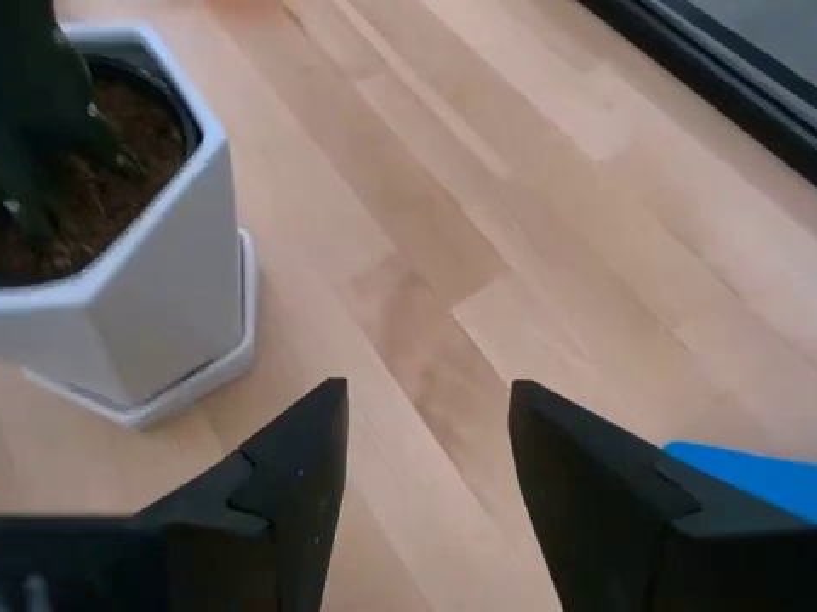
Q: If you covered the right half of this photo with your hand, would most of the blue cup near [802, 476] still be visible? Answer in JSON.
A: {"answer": "no"}
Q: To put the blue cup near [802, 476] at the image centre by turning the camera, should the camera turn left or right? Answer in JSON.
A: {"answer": "right"}
